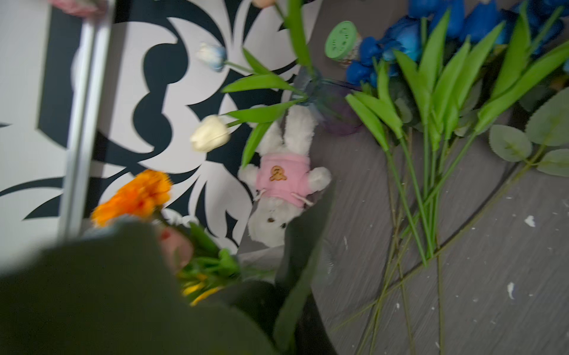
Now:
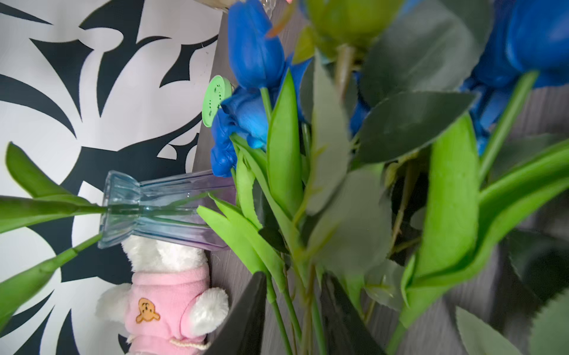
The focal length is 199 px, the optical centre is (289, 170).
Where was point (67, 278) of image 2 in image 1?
[208, 159]
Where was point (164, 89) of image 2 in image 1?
[278, 34]
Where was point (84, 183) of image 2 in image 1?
[226, 96]
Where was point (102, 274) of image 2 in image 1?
[225, 164]
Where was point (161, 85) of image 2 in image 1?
[278, 30]
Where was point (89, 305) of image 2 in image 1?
[215, 182]
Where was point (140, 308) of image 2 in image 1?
[272, 172]
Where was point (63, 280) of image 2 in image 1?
[206, 159]
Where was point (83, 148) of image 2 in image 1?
[229, 70]
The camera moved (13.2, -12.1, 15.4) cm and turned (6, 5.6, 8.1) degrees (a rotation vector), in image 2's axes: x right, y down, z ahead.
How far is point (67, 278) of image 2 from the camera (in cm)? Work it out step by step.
In image 1: (208, 159)
Lens distortion: small, but non-square pixels can throw off triangulation
Depth by eye ≈ 35.6 cm
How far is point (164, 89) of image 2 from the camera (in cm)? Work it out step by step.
In image 1: (278, 34)
Lens distortion: small, but non-square pixels can throw off triangulation
Depth by eye ≈ 40.3 cm
